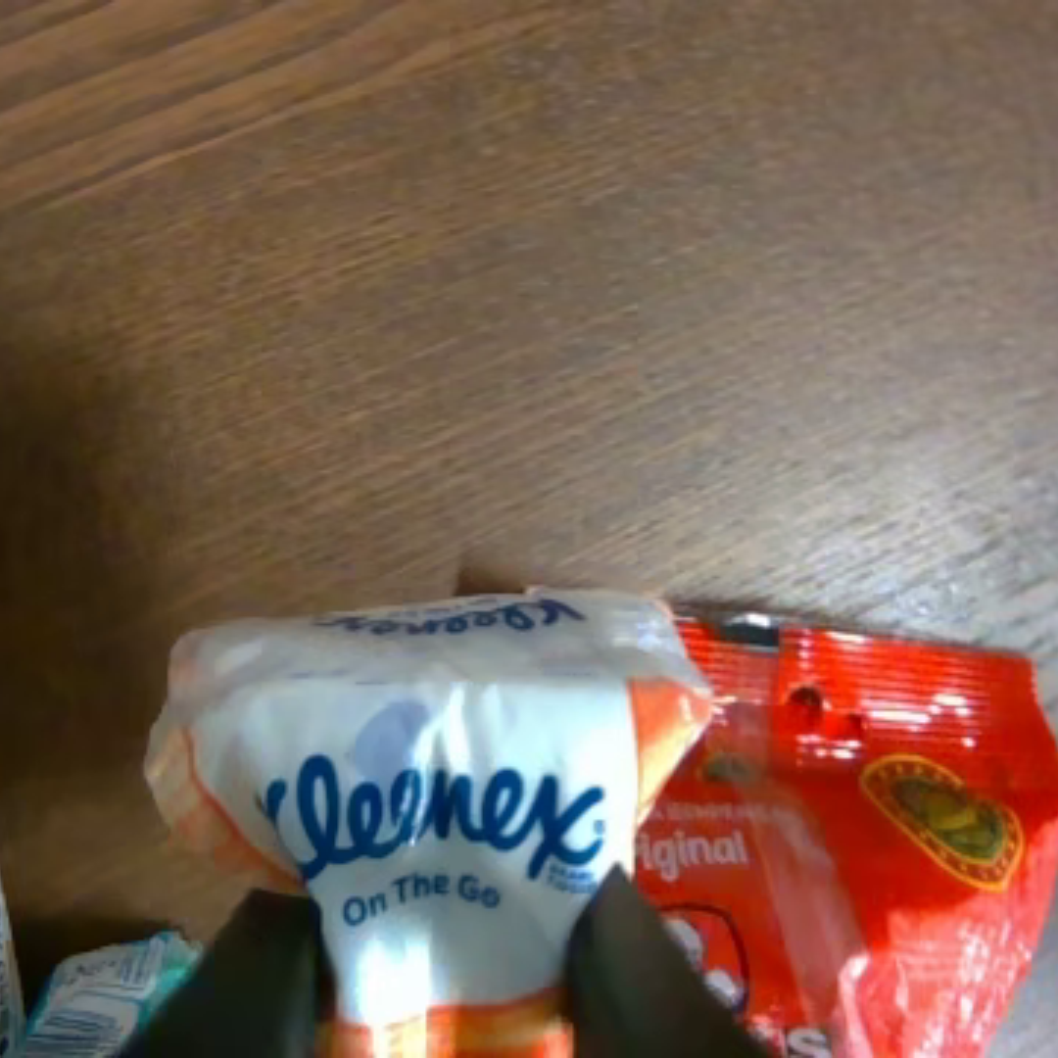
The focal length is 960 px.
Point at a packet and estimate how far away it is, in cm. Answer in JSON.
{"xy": [412, 753], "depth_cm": 7.6}
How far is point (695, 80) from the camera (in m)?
0.16
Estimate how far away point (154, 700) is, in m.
0.15
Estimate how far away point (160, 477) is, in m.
0.15
